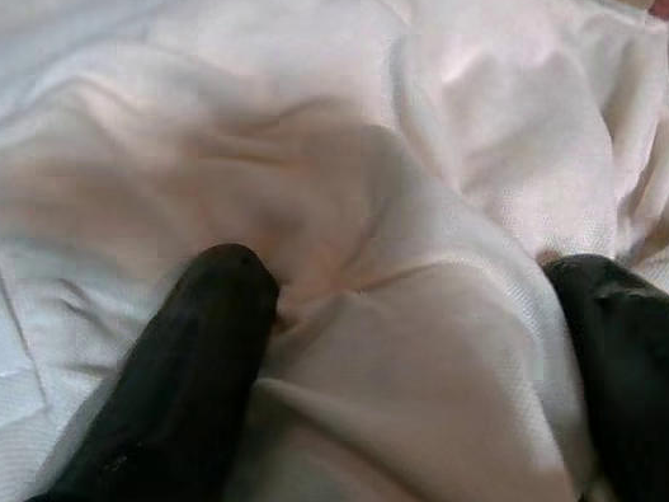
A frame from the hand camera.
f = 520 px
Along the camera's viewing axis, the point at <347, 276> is 9 centimetres out.
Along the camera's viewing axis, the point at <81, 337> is 9 centimetres out.
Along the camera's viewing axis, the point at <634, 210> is 11 centimetres out.
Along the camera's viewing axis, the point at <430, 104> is 12 centimetres out.
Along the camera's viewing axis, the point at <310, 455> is 7 centimetres out.
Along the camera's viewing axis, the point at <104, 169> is 10 centimetres out.
